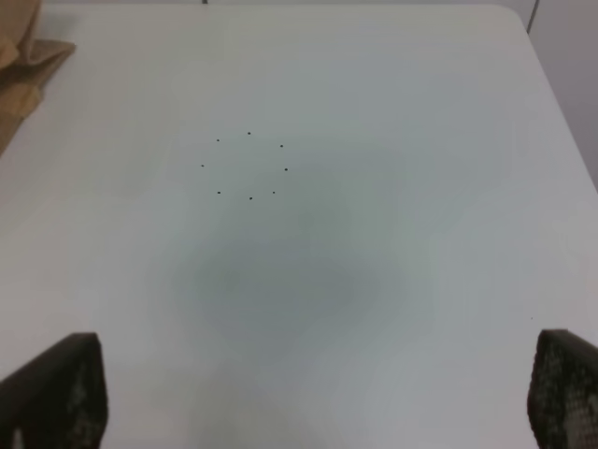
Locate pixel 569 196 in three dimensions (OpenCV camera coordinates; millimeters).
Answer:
(242, -26, 517)

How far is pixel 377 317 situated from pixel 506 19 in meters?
0.462

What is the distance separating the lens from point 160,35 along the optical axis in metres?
0.645

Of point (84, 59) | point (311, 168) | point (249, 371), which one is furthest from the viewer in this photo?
point (84, 59)

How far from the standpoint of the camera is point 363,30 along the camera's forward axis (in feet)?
2.199

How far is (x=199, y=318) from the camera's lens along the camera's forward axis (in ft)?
1.388

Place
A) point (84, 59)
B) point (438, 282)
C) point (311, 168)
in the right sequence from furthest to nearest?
1. point (84, 59)
2. point (311, 168)
3. point (438, 282)

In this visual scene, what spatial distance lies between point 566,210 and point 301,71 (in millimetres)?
300

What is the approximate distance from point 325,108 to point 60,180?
0.261 metres

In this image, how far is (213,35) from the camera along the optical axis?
0.649 meters

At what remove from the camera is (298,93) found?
593mm

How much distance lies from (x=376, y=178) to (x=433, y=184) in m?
0.052

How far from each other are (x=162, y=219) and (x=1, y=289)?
0.425 ft

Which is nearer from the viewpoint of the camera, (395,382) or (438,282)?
(395,382)

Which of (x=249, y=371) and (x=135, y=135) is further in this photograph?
(x=135, y=135)

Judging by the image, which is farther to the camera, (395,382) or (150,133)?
(150,133)

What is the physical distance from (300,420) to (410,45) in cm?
45.2

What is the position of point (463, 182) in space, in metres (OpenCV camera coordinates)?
(0.149, -0.039, 0.522)

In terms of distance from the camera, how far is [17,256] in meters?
0.450

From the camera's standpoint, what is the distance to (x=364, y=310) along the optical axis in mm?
434

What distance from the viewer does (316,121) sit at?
0.567 meters

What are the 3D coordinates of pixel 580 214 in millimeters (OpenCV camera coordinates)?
(245, -9, 504)

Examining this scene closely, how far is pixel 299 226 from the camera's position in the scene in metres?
0.482
